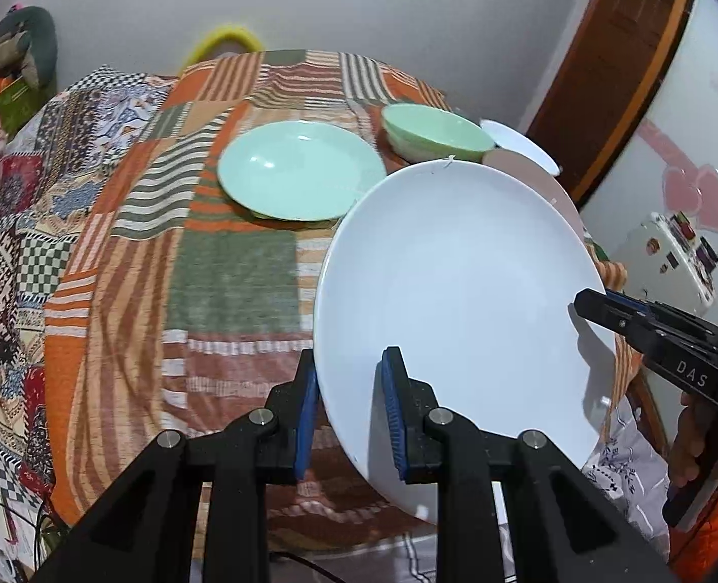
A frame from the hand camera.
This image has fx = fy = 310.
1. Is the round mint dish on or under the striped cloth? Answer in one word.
On
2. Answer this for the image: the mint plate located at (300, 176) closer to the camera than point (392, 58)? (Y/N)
Y
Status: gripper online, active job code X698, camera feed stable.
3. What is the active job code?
Job code X698
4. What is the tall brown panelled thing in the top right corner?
It is a brown wooden door.
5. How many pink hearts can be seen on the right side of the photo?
There are two pink hearts.
